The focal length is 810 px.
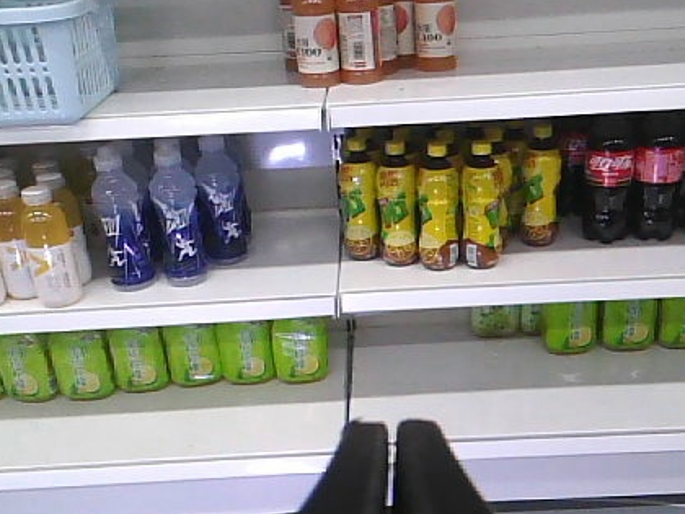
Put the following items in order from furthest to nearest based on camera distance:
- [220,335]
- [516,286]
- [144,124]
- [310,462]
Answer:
[220,335]
[310,462]
[516,286]
[144,124]

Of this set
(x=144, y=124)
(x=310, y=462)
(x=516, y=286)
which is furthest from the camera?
(x=310, y=462)

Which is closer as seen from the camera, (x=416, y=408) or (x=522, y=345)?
(x=416, y=408)

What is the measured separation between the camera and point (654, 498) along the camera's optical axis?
135.0cm

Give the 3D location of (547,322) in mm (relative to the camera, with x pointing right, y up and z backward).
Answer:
(382, -122, -1488)

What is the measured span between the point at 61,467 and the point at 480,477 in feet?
2.236

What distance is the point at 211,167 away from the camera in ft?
4.339

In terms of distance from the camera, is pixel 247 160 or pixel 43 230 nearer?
pixel 43 230

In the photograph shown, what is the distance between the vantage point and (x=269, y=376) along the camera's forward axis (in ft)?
4.949

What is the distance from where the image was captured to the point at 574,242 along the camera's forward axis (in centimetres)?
135.3

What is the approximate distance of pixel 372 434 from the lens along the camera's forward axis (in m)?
0.112

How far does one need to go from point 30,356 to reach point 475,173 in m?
0.840

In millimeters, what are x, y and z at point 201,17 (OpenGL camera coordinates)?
(-244, 416, -1432)

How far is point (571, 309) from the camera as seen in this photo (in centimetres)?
144.0

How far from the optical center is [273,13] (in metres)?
1.426

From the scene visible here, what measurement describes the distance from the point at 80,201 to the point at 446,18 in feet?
2.178

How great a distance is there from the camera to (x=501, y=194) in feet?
4.168

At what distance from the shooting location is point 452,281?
4.141 ft

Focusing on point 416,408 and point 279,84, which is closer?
point 279,84

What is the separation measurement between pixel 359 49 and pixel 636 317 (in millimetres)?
700

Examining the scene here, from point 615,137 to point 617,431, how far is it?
1.566ft

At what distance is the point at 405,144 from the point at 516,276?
27.1 cm

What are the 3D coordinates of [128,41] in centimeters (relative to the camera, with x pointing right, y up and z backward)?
(-37.4, 37.7, -145.4)
